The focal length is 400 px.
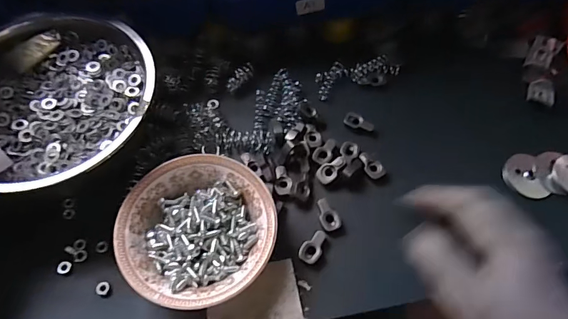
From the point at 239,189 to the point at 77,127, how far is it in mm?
147

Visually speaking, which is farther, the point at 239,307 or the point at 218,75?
the point at 218,75

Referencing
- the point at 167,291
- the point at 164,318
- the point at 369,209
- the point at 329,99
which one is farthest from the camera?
the point at 329,99

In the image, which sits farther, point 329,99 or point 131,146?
point 329,99

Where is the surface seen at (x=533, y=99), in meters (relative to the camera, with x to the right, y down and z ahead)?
(0.259, -0.063, 0.421)

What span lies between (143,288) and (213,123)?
167 millimetres

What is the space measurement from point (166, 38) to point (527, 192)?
15.65 inches

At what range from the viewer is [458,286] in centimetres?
24.5

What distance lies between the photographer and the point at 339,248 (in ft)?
1.161

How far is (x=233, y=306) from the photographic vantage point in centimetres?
32.6

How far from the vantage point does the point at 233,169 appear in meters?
0.343

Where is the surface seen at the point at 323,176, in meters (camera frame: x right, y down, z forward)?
(0.037, 0.015, 0.377)

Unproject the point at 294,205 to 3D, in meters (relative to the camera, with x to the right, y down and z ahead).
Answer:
(0.009, 0.042, 0.370)

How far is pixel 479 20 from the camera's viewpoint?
1.477 feet

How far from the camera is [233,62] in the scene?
17.04 inches

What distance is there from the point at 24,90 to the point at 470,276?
0.390 meters

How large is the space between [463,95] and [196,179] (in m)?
0.289

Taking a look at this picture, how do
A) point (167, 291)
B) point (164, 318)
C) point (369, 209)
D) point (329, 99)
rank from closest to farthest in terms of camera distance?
1. point (167, 291)
2. point (164, 318)
3. point (369, 209)
4. point (329, 99)

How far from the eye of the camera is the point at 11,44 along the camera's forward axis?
0.369 metres

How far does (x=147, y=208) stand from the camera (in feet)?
1.096

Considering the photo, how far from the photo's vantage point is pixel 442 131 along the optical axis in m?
0.411

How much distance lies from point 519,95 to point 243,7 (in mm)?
302

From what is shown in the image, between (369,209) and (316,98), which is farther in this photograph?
(316,98)
